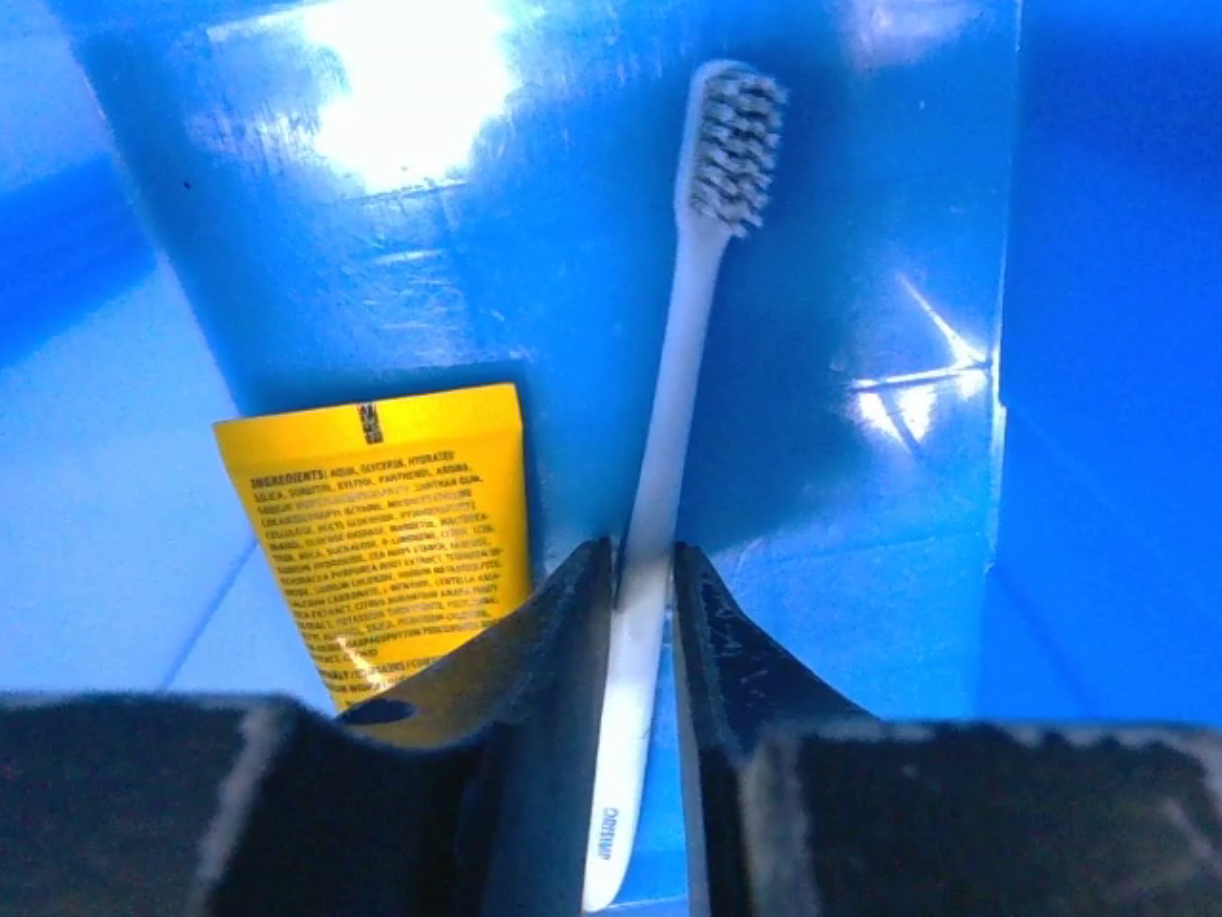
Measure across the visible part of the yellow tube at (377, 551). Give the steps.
Real size ≈ 4.1 cm
Edge pixels: (274, 566), (526, 531)
Size in pixels = √((526 − 274)² + (566 − 531)²) = 254 px
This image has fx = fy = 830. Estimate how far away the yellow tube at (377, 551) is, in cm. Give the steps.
Depth = focal length × real size / size in pixels = 830 × 4.1 / 254 = 13.4 cm
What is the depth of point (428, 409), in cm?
12.8
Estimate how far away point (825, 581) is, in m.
0.16
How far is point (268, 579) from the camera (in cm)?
13.5
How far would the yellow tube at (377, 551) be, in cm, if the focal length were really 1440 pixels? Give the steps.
Depth = focal length × real size / size in pixels = 1440 × 4.1 / 254 = 23.2 cm
